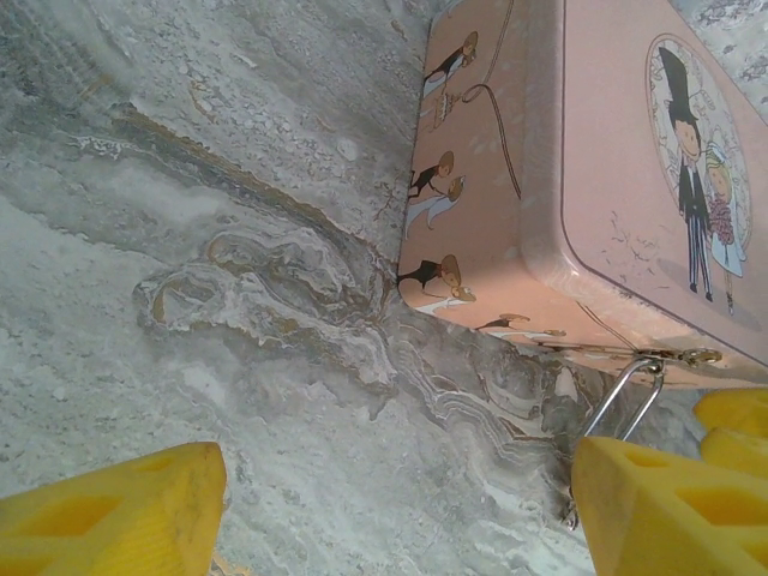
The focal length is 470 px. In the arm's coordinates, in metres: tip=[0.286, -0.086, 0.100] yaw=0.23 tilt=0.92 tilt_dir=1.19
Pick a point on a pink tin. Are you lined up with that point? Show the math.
Pink tin: at (588, 197)
Going straight down, the gripper lands at: (244, 444)
Gap right in the image ≈ 0.081 m
Gap up in the image ≈ 0.081 m
Image right, in the arm's axes = (cos(yaw), sin(yaw)) = (cos(0.23), sin(0.23)) = (0.974, 0.228)
Image up, in the arm's axes = (-sin(yaw), cos(yaw)) = (-0.228, 0.974)
Move = gap right × image right + gap up × image up = 0.081 × (0.974, 0.228) + 0.081 × (-0.228, 0.974) = (0.060, 0.097) m
Goal = tip + move = (0.286, -0.086) + (0.060, 0.097) = (0.346, 0.011) m
Length of the move = √(0.060² + 0.097²) = 0.114 m
Lined up (within 0.02 m)? 0.114 ≥ 0.02, so no
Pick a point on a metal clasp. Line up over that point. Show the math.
Metal clasp: at (643, 365)
Going straight down, the gripper lands at: (244, 444)
Gap right in the image ≈ 0.173 m
Gap up in the image ≈ 0.033 m
Image right, in the arm's axes = (cos(yaw), sin(yaw)) = (cos(0.23), sin(0.23)) = (0.974, 0.228)
Image up, in the arm's axes = (-sin(yaw), cos(yaw)) = (-0.228, 0.974)
Move = gap right × image right + gap up × image up = 0.173 × (0.974, 0.228) + 0.033 × (-0.228, 0.974) = (0.161, 0.072) m
Goal = tip + move = (0.286, -0.086) + (0.161, 0.072) = (0.447, -0.014) m
Length of the move = √(0.161² + 0.072²) = 0.176 m
Lined up to begin with (within 0.02 m)? 0.176 ≥ 0.02, so no
